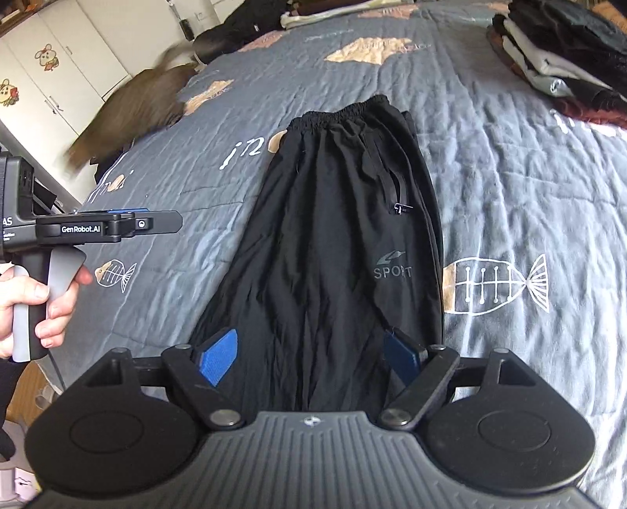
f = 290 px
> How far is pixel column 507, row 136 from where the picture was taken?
297 mm.
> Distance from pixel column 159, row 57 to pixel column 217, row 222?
2270 mm.
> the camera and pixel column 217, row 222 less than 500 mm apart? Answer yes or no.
Yes.
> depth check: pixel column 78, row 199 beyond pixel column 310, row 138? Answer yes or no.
Yes.
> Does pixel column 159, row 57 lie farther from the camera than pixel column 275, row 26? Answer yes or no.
Yes.
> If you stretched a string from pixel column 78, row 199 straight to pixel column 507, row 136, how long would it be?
2410 mm.
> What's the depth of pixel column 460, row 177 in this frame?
294 mm.
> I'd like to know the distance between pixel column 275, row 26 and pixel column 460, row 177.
1298 mm.
